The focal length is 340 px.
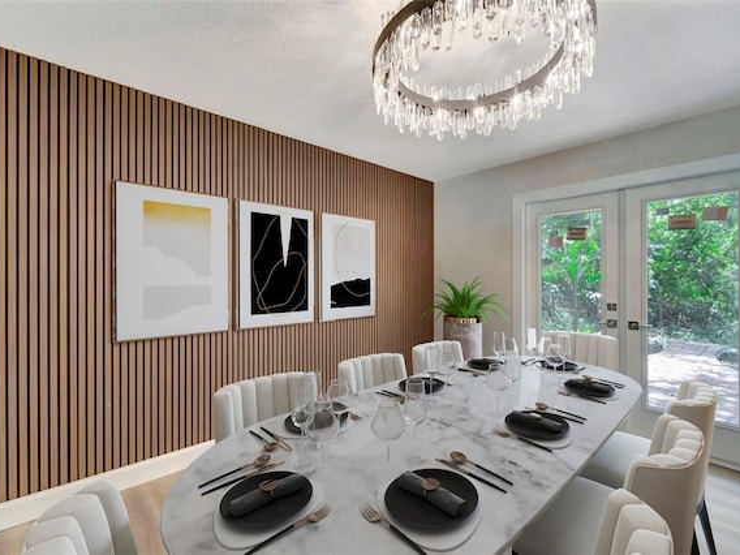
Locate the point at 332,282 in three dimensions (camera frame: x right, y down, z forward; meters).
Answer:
(-0.38, 0.05, 3.33)

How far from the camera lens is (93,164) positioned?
6.82 ft

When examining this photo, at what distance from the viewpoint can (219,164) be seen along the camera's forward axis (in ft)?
8.57

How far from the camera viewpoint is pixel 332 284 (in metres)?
3.33

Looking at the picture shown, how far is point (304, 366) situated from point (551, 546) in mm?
2316

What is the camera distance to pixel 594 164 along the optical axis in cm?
313

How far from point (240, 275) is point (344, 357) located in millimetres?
1402

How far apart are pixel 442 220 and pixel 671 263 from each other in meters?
2.26

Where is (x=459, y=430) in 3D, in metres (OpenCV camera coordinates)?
(0.34, 0.60, 1.33)

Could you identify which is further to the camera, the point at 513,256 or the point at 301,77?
the point at 513,256

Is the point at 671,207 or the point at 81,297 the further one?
the point at 671,207

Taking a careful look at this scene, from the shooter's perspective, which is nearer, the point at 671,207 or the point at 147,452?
the point at 147,452

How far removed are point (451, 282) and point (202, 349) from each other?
2911mm

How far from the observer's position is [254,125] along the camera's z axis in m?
2.78

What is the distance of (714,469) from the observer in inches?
100

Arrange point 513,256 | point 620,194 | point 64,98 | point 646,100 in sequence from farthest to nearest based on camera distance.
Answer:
point 513,256 → point 620,194 → point 646,100 → point 64,98

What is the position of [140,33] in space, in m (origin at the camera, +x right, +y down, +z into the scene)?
(-1.19, -1.26, 1.69)

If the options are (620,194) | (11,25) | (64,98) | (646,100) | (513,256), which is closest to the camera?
(11,25)

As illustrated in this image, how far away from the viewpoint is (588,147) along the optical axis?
317 cm

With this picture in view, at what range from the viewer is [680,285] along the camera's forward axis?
2.78m

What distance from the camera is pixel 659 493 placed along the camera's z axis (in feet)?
3.06

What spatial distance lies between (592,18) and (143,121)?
2.59 metres

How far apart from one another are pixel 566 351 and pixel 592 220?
178 centimetres
